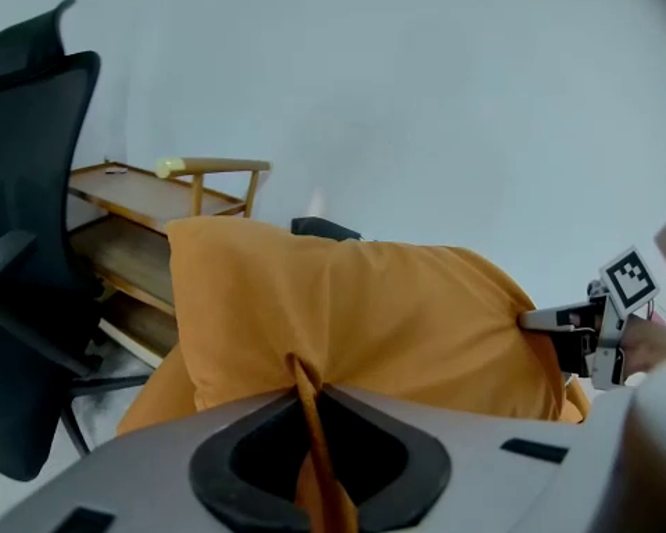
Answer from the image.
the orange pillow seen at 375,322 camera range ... 13.8 centimeters
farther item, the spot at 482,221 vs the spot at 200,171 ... the spot at 482,221
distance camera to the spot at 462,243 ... 61.6 centimeters
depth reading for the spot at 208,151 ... 55.4 centimeters
